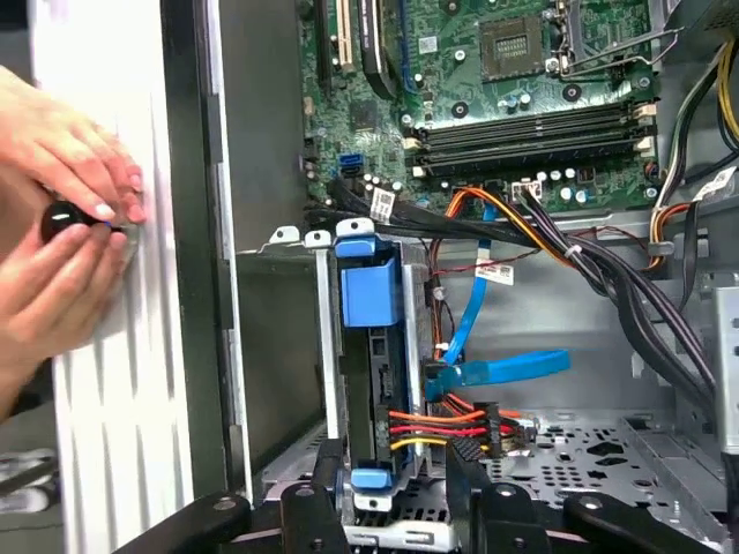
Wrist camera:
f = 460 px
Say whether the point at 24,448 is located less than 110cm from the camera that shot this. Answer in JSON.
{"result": false}

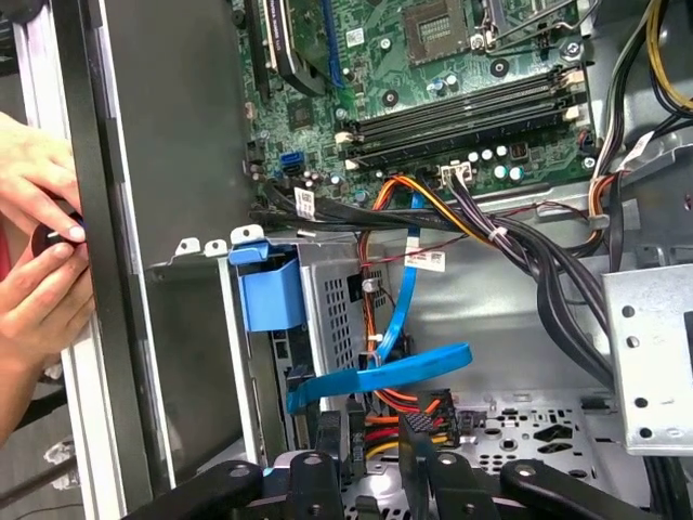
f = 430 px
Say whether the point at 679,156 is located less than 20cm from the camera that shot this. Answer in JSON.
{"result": true}

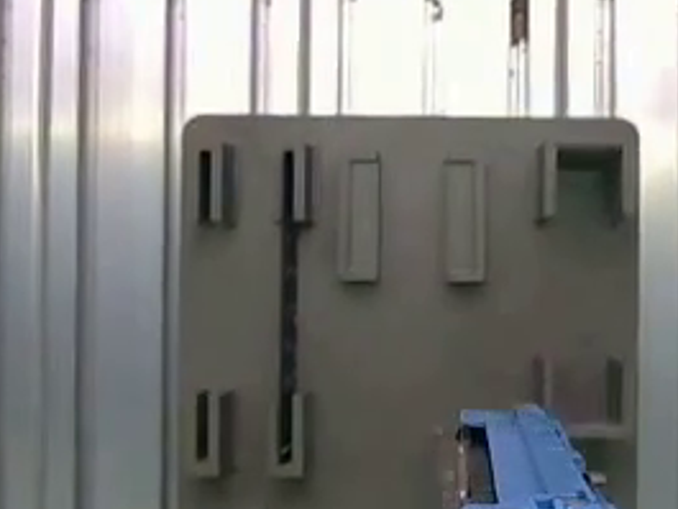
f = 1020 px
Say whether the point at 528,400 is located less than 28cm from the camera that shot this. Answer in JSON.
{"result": false}

